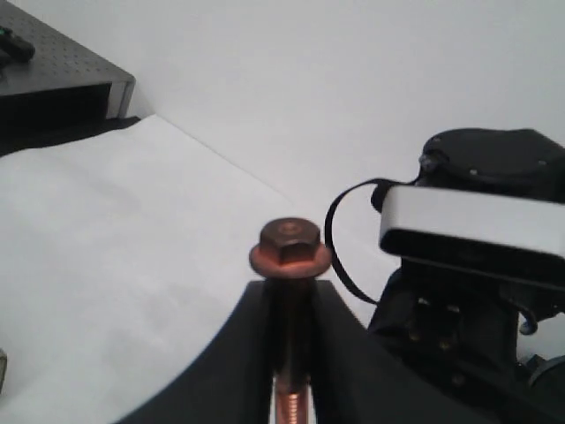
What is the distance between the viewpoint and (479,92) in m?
0.63

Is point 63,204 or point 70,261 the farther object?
point 63,204

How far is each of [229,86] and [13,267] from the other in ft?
1.49

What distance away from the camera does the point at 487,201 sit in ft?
0.59

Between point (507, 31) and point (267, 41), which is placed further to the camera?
point (267, 41)

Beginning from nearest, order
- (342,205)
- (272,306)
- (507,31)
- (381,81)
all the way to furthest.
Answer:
(272,306), (507,31), (381,81), (342,205)

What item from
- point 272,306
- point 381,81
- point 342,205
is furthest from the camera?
point 342,205

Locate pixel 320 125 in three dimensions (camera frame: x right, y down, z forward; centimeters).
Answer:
(6.2, -11.2, 72.6)

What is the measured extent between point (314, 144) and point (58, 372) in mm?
505

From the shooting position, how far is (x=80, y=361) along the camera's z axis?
375 mm

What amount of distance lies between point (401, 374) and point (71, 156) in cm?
63.1

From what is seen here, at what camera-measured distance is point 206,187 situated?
705 millimetres

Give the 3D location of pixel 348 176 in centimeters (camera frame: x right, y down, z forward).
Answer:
(11.1, -2.9, 74.0)

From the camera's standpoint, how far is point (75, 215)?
1.704 ft

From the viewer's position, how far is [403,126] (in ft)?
2.24

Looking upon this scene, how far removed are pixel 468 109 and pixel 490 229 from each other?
1.723 feet

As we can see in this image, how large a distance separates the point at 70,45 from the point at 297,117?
1.468ft

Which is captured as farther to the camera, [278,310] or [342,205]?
[342,205]

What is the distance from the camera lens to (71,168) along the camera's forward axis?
593 mm

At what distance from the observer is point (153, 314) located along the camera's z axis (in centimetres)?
45.0

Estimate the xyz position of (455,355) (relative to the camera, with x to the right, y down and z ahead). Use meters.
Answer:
(0.071, 0.067, 0.181)

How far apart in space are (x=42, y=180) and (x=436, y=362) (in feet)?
1.71

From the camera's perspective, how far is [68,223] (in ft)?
1.65
